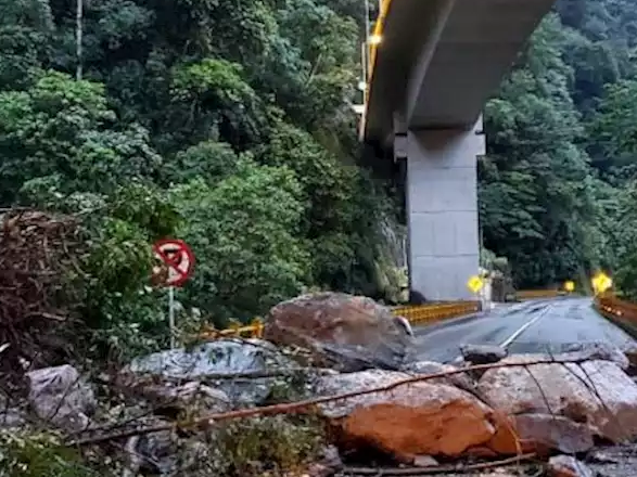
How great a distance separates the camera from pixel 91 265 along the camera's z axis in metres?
6.95

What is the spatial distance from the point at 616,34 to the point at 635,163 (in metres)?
27.9

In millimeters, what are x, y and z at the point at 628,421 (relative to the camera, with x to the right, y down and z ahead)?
(2501, 1474, 7744)

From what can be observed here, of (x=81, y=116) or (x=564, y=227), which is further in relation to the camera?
(x=564, y=227)

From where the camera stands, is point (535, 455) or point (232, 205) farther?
point (232, 205)

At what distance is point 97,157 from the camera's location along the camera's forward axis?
62.3 ft

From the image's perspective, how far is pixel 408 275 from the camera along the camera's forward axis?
3287 cm

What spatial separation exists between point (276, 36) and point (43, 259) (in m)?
22.9

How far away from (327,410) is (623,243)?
23812mm

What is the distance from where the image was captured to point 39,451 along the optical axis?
4812 millimetres

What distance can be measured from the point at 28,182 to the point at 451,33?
8.45 metres

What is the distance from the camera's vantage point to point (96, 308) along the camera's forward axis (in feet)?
22.9

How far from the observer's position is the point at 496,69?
21.2 meters

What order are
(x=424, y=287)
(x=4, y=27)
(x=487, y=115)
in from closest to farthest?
(x=4, y=27) < (x=424, y=287) < (x=487, y=115)

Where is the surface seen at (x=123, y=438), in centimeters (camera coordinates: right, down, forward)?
(-118, 121, 606)

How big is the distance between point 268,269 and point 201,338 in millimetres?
9187

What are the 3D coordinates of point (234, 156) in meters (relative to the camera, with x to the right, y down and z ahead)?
(-1.95, -1.93, 23.00)

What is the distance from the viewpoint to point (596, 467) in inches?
269

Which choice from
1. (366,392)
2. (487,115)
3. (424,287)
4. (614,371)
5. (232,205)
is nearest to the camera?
(366,392)

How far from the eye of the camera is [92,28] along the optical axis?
25924 millimetres

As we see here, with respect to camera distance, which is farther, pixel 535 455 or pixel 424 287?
pixel 424 287

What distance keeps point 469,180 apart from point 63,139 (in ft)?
46.2

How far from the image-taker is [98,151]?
1895 centimetres
